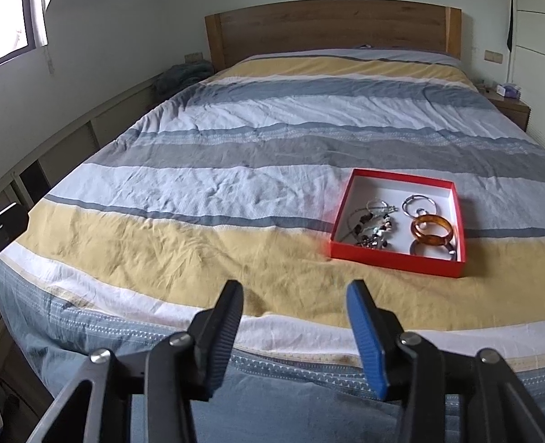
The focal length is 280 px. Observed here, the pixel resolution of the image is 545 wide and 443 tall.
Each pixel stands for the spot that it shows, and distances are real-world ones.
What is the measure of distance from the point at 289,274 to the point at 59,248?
0.52 metres

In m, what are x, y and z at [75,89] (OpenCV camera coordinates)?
(-1.196, -0.758, 1.208)

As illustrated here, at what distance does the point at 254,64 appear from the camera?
1.51 meters

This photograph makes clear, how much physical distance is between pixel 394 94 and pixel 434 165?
0.62 meters

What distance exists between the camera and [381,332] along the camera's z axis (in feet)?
0.27

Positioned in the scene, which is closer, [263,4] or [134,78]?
[263,4]

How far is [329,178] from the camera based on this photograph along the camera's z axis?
0.57 m

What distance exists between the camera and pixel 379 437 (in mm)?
186

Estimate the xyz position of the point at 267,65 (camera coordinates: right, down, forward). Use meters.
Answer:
(-0.047, -0.926, 1.479)

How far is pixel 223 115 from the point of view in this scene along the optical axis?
101.0cm

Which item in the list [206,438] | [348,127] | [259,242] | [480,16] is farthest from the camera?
[480,16]

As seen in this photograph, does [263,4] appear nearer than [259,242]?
No

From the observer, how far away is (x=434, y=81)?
1154 mm

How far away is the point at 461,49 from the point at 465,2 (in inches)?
15.40

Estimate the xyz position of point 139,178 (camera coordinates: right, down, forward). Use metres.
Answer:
(-0.367, -0.114, 0.695)

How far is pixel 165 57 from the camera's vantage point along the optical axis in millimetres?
1951

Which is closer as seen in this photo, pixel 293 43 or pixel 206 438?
pixel 206 438

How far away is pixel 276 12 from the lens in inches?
61.03

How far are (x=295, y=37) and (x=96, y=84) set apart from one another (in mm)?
1390

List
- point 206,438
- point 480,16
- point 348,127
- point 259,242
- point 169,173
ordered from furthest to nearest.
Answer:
point 480,16 > point 348,127 > point 169,173 > point 259,242 > point 206,438

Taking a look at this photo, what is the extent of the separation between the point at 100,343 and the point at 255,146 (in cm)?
60.7

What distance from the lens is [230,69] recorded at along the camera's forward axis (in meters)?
1.57

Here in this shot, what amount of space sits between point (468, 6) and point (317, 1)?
43.70 inches
